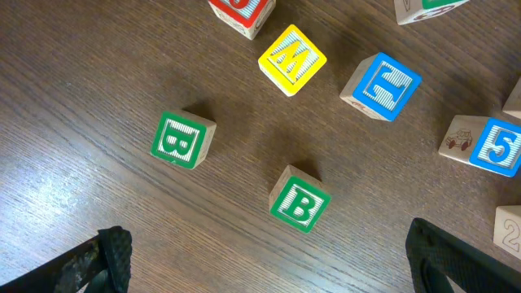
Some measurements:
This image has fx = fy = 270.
<question>Distance from the jaw tips to the yellow-faced wooden cube along the approach axis (mm)?</question>
<answer>about 89 mm</answer>
<question>sideways and vertical correction to aim the gripper at the yellow-faced wooden cube (mm)?</question>
<answer>right: 18 mm, then up: 50 mm</answer>
<question>How far is the blue block at [389, 82] from the tool's pointing line, up or down, in the wrist camera image (mm)?</question>
<answer>up: 38 mm</answer>
<question>How far apart are the jaw tips and the green block at [185, 131] (mm)?</question>
<answer>about 95 mm</answer>
